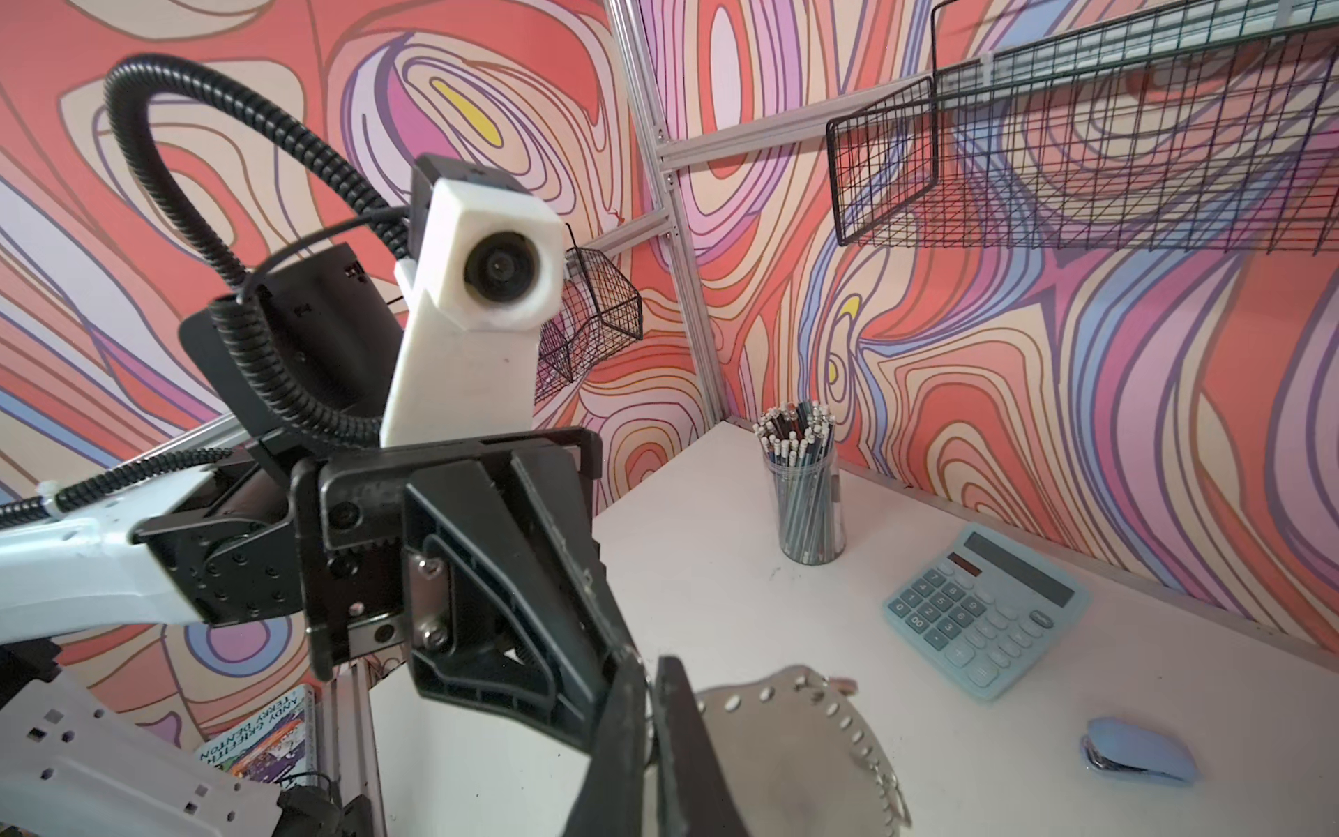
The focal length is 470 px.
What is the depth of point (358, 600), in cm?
15.7
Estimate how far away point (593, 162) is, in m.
0.714
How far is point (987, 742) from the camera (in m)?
0.404
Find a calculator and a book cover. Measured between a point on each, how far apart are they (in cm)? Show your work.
Calculator: pixel (992, 602), depth ~ 47.2 cm
Book cover: pixel (267, 748), depth ~ 58.6 cm
Difference in the image plane ~ 85.1 cm
Depth difference = 58.6 - 47.2 = 11.4 cm
Total distance = sqrt(difference in the image plane**2 + depth difference**2) = sqrt(85.1**2 + 11.4**2) = 85.9 cm
